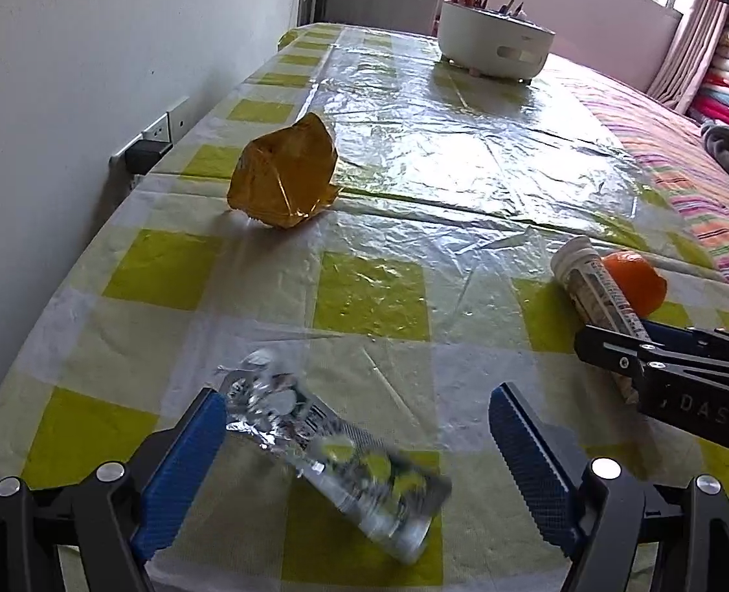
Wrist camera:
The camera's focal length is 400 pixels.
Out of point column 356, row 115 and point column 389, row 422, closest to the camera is point column 389, row 422.
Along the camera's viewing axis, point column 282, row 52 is 534 mm out.
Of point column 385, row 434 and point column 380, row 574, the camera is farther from point column 385, row 434.
